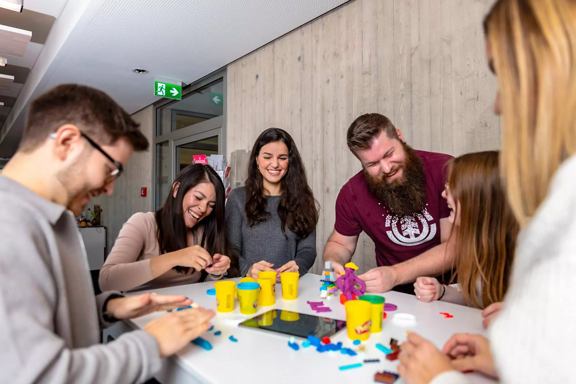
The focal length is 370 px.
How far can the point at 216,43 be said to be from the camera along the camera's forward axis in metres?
3.86

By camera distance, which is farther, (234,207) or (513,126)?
(234,207)

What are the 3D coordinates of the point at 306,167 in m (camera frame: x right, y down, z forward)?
(0.18, -0.23, 3.57)

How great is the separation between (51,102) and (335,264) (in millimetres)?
1176

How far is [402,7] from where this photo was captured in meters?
2.72

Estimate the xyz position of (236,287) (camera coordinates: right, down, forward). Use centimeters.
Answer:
(-17, 33, 126)

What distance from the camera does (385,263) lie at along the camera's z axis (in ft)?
6.76

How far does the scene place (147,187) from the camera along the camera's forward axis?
636 centimetres

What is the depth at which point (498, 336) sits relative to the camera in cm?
48

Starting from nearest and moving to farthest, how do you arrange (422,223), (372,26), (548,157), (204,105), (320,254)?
1. (548,157)
2. (422,223)
3. (372,26)
4. (320,254)
5. (204,105)

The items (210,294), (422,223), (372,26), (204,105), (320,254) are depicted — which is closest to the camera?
(210,294)

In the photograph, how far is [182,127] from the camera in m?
5.59

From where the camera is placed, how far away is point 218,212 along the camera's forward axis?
6.76 ft

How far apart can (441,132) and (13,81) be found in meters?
5.90

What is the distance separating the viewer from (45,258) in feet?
2.48

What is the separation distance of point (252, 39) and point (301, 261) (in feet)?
8.71

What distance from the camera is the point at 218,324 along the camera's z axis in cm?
114

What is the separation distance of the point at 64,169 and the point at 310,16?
3.04m

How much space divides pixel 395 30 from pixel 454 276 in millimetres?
1953

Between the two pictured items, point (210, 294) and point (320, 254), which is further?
point (320, 254)

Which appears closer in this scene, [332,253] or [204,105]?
[332,253]

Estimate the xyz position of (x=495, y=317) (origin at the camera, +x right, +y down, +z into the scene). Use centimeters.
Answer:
(28, 17, 50)

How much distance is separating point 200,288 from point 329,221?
187 centimetres
